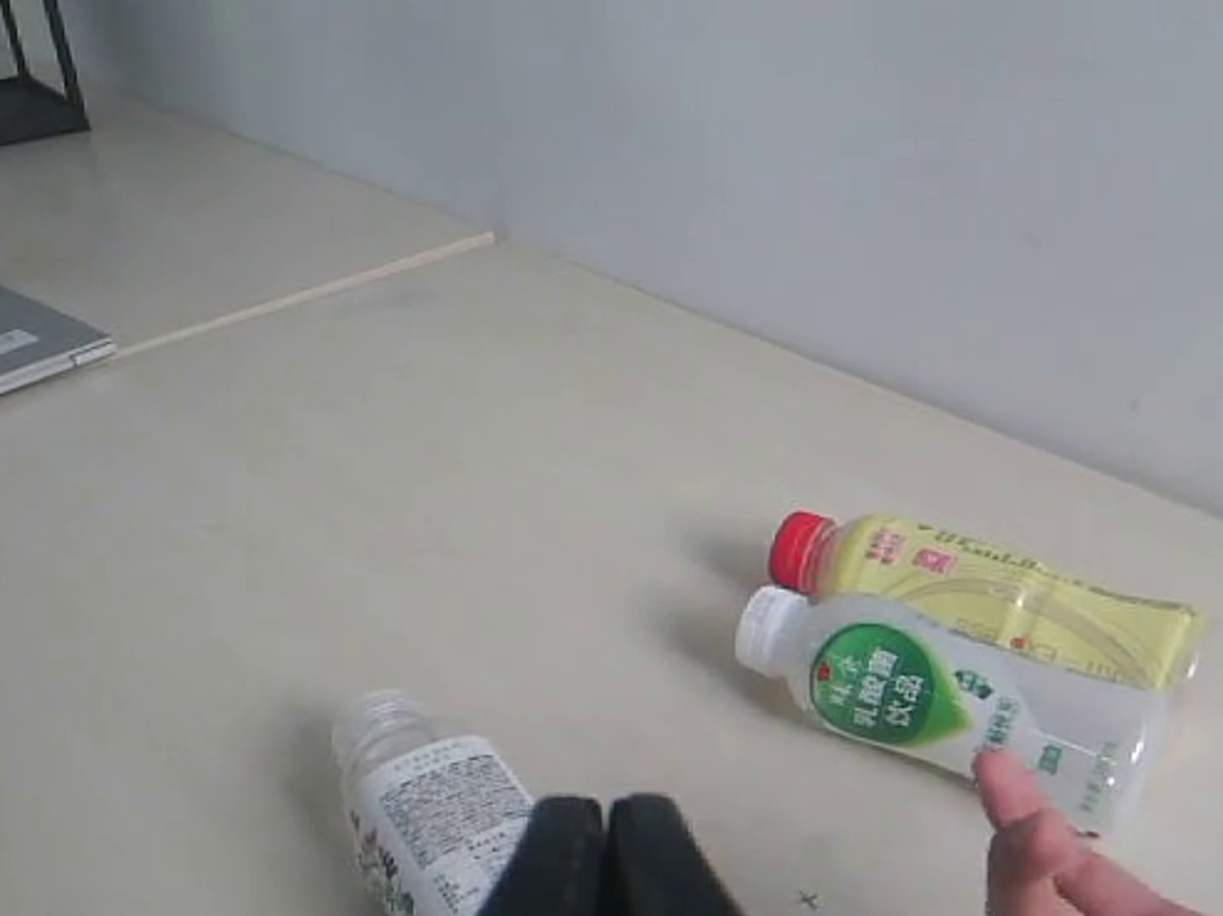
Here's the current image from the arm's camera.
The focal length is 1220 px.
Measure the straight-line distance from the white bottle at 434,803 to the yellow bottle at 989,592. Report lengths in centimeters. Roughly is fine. 28 centimeters
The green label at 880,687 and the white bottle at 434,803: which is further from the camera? The green label
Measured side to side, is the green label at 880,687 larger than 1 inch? Yes
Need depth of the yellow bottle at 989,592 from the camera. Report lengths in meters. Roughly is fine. 0.56 meters
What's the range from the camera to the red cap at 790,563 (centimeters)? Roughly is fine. 63 centimeters
